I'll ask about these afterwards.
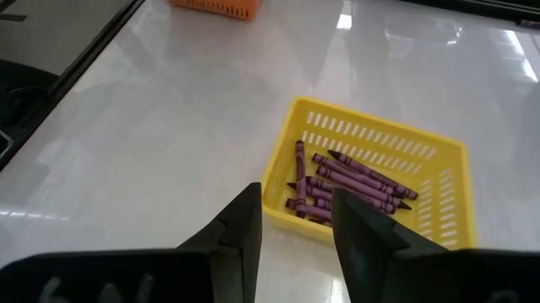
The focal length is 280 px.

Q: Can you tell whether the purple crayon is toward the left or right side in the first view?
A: Right
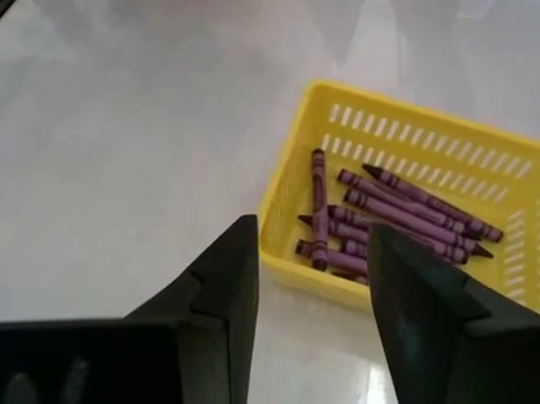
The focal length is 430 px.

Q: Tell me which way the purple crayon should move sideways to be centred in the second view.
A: Left
